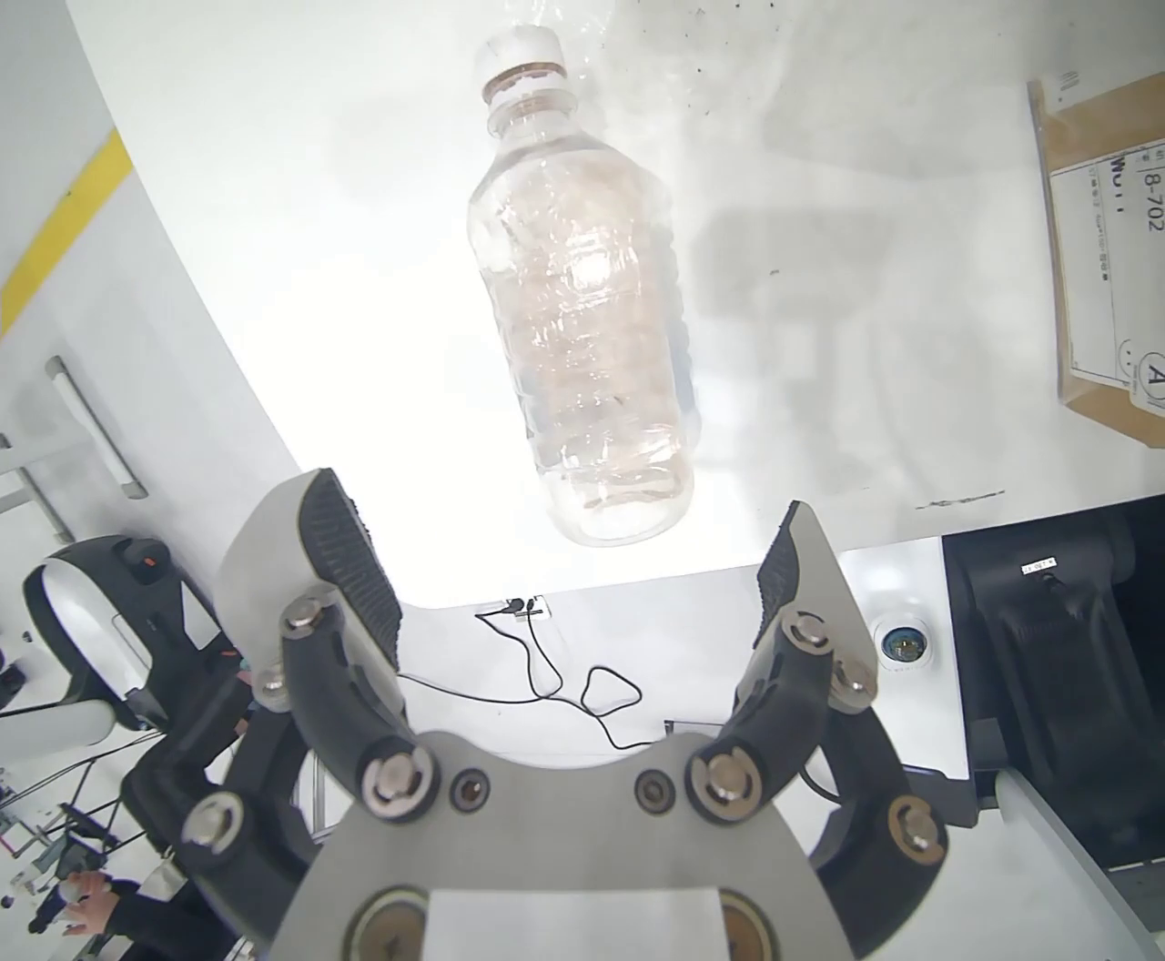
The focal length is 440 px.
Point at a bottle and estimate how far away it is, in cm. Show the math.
Location: (583, 300)
Opposite edges: (512, 27), (661, 533)
Span in the image = √((661 - 512)² + (533 - 27)²) = 527 px
Real span ≈ 18.3 cm
Distance = focal length · real span / span in the image = 440 · 18.3 / 527 = 15.3 cm
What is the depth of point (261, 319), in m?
0.25
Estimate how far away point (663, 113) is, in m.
0.16
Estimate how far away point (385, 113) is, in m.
0.18
